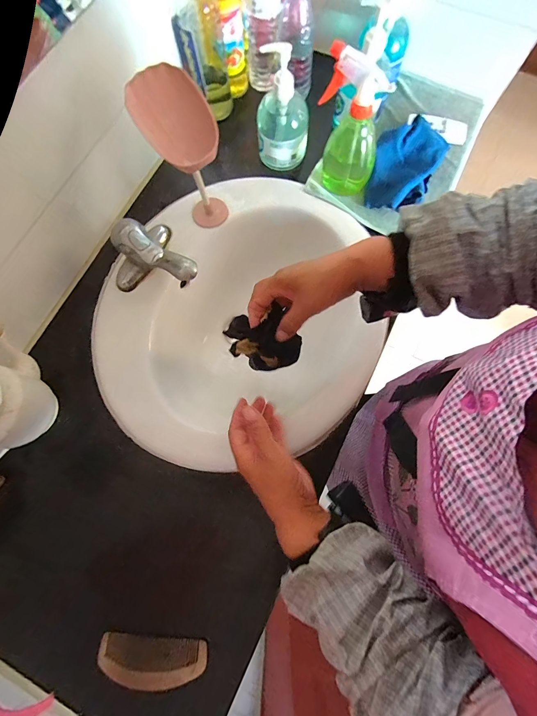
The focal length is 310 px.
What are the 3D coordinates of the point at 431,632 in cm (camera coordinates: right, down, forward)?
(13.0, 21.8, 24.9)

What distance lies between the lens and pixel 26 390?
411 mm

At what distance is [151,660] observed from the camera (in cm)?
38.6

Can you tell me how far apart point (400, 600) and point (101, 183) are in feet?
2.127

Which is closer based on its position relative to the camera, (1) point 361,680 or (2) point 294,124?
(1) point 361,680

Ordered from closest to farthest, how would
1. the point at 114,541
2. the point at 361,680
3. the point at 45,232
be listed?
the point at 361,680 < the point at 45,232 < the point at 114,541

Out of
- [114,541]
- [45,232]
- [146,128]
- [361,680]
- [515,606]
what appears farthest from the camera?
[114,541]

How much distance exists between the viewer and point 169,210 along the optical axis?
0.537m

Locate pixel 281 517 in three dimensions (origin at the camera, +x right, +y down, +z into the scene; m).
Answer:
(0.013, 0.161, 0.315)

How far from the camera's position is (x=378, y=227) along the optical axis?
53.0 cm

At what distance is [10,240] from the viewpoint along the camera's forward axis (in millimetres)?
425

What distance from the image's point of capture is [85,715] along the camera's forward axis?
381mm

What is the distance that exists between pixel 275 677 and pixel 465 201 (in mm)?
919

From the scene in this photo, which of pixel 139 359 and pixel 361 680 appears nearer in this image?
pixel 361 680

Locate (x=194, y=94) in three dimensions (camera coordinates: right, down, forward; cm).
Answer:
(-9.2, -33.0, 39.0)

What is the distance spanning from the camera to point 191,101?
39.3cm

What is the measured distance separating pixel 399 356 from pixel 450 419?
3.735 ft

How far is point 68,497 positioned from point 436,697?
0.533m

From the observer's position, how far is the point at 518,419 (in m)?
0.179

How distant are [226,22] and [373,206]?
1.239ft

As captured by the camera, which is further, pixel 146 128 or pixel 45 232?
pixel 45 232

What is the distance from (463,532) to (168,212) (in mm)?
577

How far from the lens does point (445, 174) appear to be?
1.826 feet
